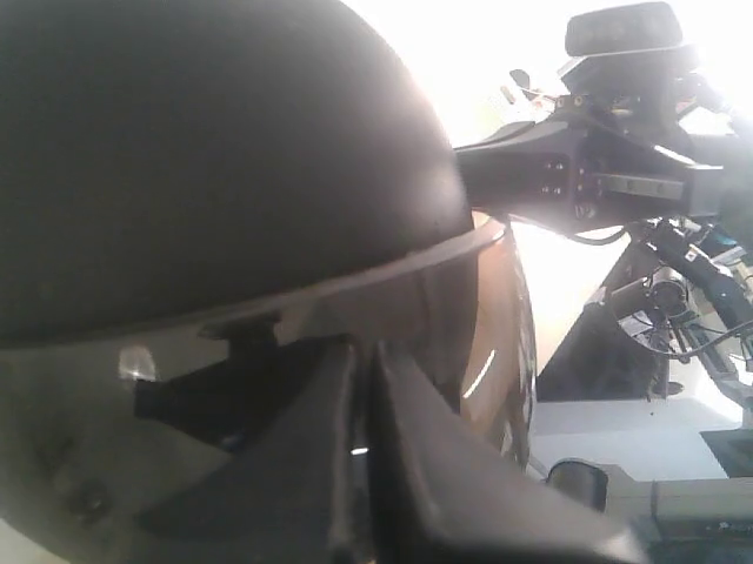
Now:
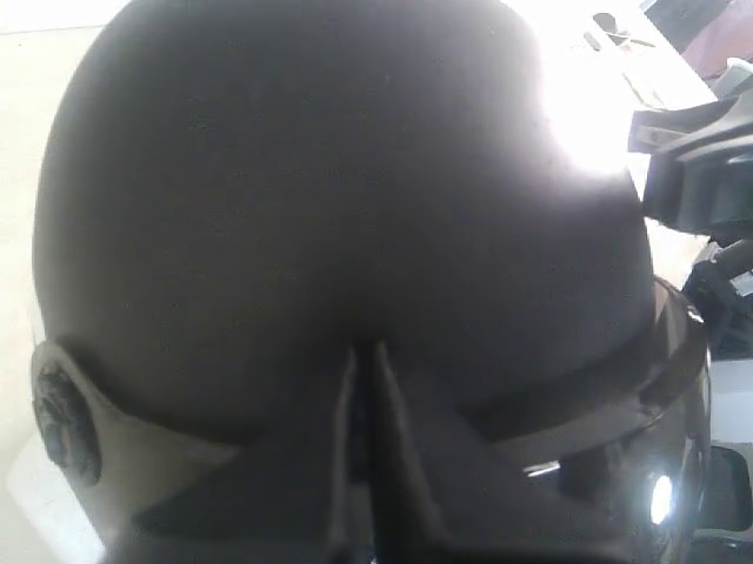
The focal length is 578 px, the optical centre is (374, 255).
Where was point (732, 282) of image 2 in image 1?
[620, 323]
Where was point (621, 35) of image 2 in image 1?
[534, 92]
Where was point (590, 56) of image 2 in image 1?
[504, 108]
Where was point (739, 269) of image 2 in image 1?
[625, 313]
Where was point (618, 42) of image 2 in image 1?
[531, 98]
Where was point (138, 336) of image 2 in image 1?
out of view
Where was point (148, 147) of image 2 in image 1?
out of view
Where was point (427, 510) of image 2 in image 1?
on the gripper
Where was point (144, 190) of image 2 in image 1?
out of view
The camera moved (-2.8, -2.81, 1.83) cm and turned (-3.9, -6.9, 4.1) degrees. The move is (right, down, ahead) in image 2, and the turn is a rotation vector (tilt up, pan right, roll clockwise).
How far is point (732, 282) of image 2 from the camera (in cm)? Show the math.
Same point in image 1: (620, 323)
Lens distortion: small
Without the rotation = (620, 323) rotated by (3.9, 6.9, -4.1) degrees = (709, 265)
Parallax in x = 709 − 732 = -23 px
Pixels from centre = 709 − 374 = 335 px
Depth = (focal length × move right − pixels from centre × move ahead) / parallax = (578 × (-2.8) − 335 × 1.83) / (-23) = (-1618.4 − 613.05) / (-23) = -2231.45 / (-23) = 97.0 cm
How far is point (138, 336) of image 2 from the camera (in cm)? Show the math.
Same point in image 1: out of view, so can't triangulate
Depth by eye ≈ 12.7 cm
